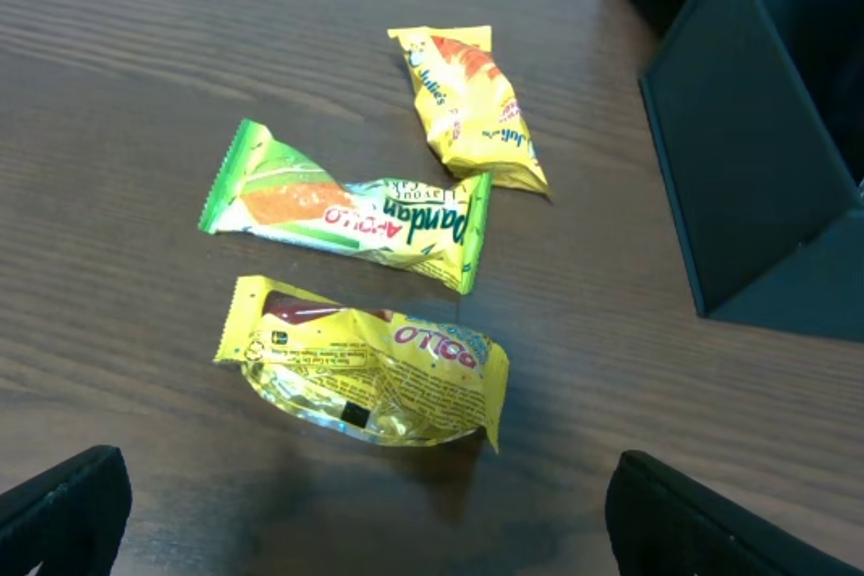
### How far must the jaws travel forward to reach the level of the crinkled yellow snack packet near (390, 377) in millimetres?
81 millimetres

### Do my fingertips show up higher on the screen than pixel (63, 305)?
no

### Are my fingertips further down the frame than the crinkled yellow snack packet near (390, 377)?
yes

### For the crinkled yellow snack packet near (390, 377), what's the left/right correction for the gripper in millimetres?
right: 10 millimetres

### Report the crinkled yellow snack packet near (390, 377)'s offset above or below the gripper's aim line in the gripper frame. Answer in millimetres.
down: 36 millimetres

